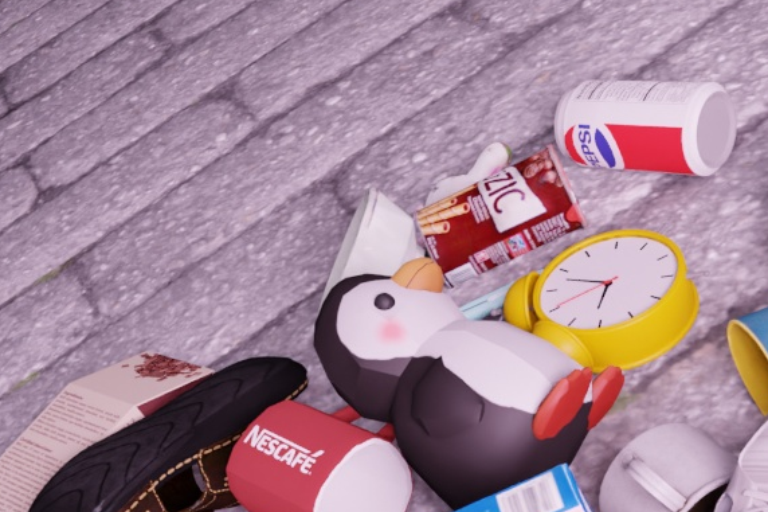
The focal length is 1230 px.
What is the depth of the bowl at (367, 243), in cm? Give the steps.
Edge pixels: (374, 188), (323, 298)
Real span ≈ 9.7 cm
Apparent span = sqrt((374 - 323)^2 + (298 - 188)^2) = 121 px
Distance = focal length * real span / apparent span = 1230 * 9.7 / 121 = 98.6 cm
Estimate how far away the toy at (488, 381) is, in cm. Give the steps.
Edge pixels: (318, 313), (571, 462)
Real span ≈ 18.6 cm
Apparent span = sqrt((571 - 318)^2 + (462 - 313)^2) = 294 px
Distance = focal length * real span / apparent span = 1230 * 18.6 / 294 = 77.8 cm
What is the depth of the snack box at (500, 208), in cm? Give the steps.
Edge pixels: (426, 253), (568, 185)
Real span ≈ 12.4 cm
Apparent span = sqrt((568 - 426)^2 + (253 - 185)^2) = 157 px
Distance = focal length * real span / apparent span = 1230 * 12.4 / 157 = 97.1 cm
